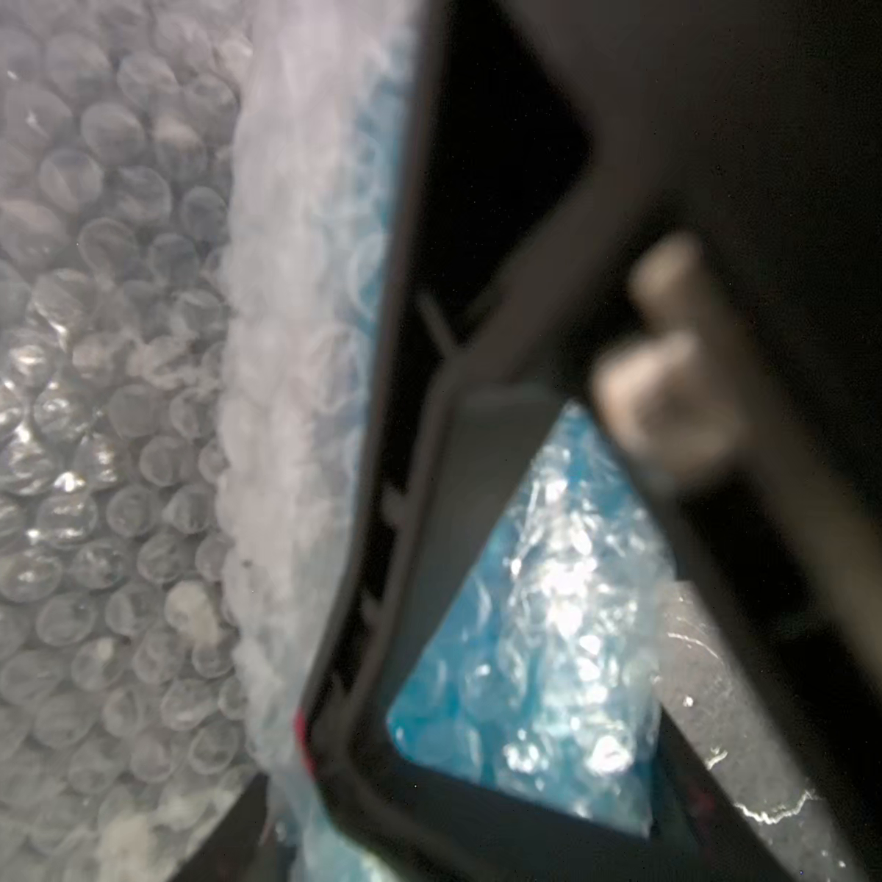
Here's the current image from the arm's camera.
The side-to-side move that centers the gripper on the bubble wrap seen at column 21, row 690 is 88mm to the left.
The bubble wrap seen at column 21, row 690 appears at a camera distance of 94mm.
